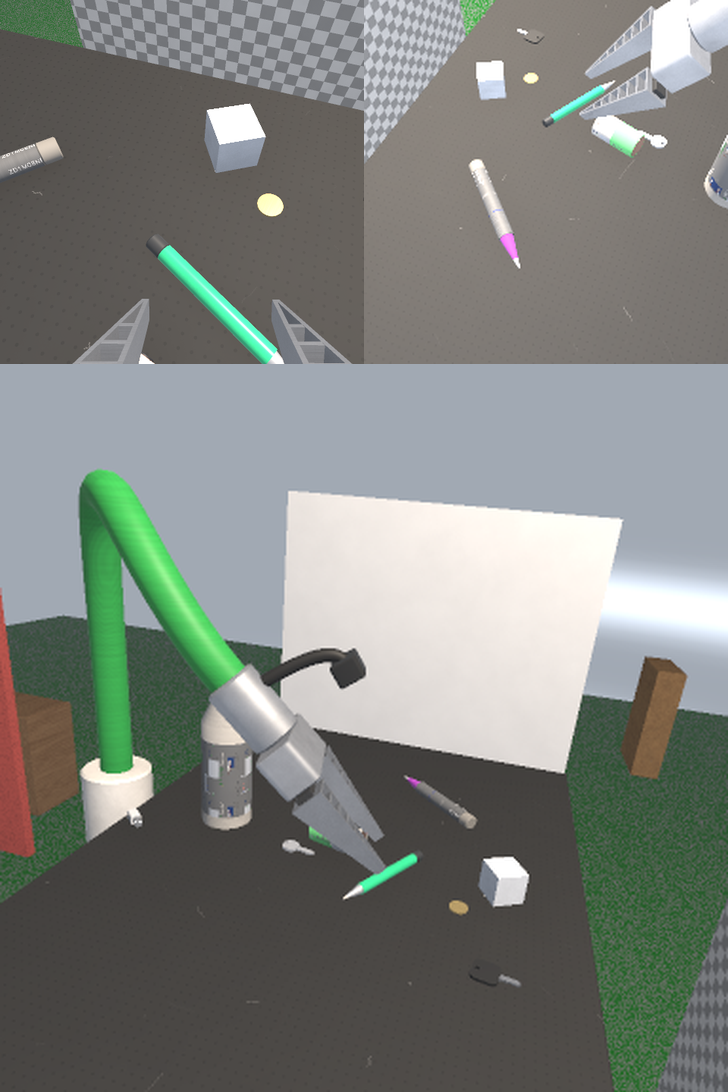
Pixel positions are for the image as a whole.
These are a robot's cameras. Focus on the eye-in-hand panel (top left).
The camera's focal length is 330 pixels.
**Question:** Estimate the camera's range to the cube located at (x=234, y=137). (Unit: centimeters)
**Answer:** 23.9 cm

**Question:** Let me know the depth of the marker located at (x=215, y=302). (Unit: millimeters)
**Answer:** 198 mm

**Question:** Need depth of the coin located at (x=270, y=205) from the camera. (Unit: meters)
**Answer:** 0.246 m

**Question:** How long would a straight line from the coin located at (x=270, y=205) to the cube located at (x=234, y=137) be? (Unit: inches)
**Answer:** 2.3 in

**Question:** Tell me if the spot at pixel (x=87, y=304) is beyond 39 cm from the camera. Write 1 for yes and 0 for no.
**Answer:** 0

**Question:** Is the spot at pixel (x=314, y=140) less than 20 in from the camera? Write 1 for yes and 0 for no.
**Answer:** 1

